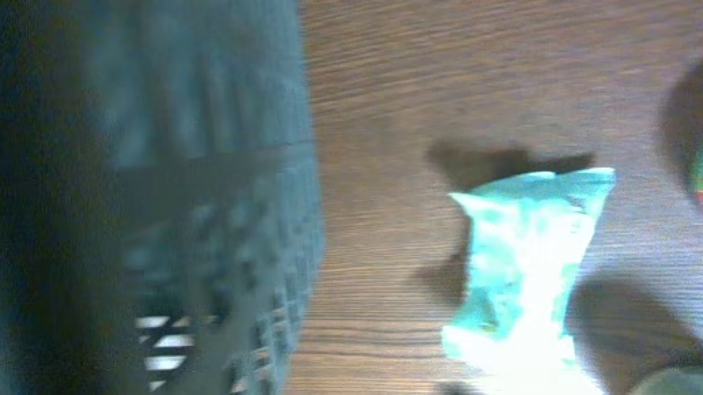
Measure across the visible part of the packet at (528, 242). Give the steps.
Physical span ~ 11.1 cm
Edge pixels: (521, 366), (533, 173)
Span in the image = sqrt((533 - 521)**2 + (366 - 173)**2) = 193 px
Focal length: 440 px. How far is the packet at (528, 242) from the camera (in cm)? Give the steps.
Depth = focal length * physical span / span in the image = 440 * 11.1 / 193 = 25.3 cm
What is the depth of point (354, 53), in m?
0.27
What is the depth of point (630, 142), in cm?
24.5
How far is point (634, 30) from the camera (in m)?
0.23
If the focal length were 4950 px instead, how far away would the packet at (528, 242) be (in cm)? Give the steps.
Depth = focal length * physical span / span in the image = 4950 * 11.1 / 193 = 284.7 cm
